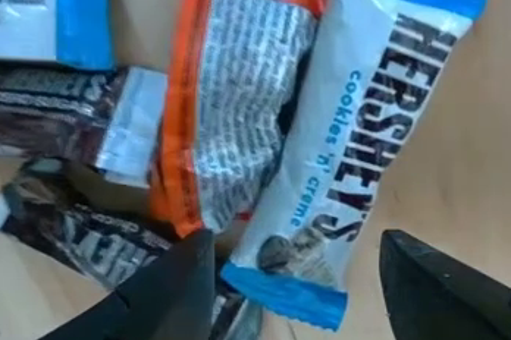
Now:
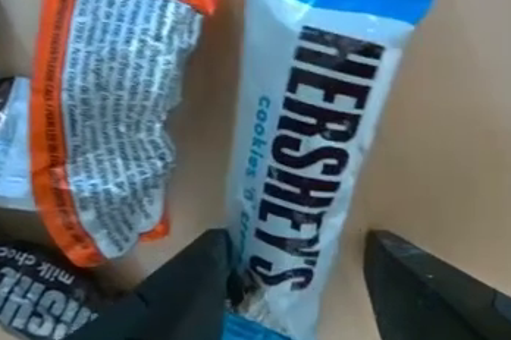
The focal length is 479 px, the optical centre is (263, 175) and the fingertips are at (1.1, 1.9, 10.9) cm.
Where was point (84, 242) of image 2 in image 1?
[193, 218]
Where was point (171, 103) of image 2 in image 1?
[287, 98]
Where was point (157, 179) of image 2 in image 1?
[266, 165]
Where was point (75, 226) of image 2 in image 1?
[192, 203]
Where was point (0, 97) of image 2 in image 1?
[118, 85]
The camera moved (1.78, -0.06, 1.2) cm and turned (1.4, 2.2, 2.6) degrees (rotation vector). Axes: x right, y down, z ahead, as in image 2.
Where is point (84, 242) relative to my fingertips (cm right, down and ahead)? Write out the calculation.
Match in image 1: (193, 218)
Lens distortion: small
With the camera's turn undone = (193, 218) rotated by (-1.4, -2.2, -2.6) degrees = (176, 234)
Shift in x = 176 - 84 = 92 px
Pixels from centre = 176 - 263 = -87 px
Depth = (focal length × move right - pixels from centre × move ahead) / shift = (479 × 1.78 - (-87) × 1.2) / 92 = (852.62 - (-104.4)) / 92 = 957.02 / 92 = 10.4 cm
Right of the camera = (x - centre x) × depth / focal length = (84 - 263) × 10.4 / 479 = -3.9 cm
Down from the camera = (y - centre y) × depth / focal length = (242 - 175) × 10.4 / 479 = 1.5 cm
Offset = (right, down, depth) - fingertips = (-3.9, 1.5, 10.4) - (1.1, 1.9, 10.9) = (-5.0, -0.4, -0.5) cm
Would the fingertips close on that exact spot? maybe
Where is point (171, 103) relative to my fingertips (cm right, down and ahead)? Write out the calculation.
Match in image 1: (287, 98)
Lens distortion: small
With the camera's turn undone = (287, 98) rotated by (-1.4, -2.2, -2.6) degrees = (265, 109)
Shift in x = 265 - 171 = 94 px
Pixels from centre = 265 - 263 = 2 px
Depth = (focal length × move right - pixels from centre × move ahead) / shift = (479 × 1.78 - 2 × 1.2) / 94 = (852.62 - 2.4) / 94 = 850.22 / 94 = 9.0 cm
Right of the camera = (x - centre x) × depth / focal length = (171 - 263) × 9.0 / 479 = -1.7 cm
Down from the camera = (y - centre y) × depth / focal length = (103 - 175) × 9.0 / 479 = -1.4 cm
Offset = (right, down, depth) - fingertips = (-1.7, -1.4, 9.0) - (1.1, 1.9, 10.9) = (-2.8, -3.3, -1.9) cm
Would the fingertips close on that exact spot? no
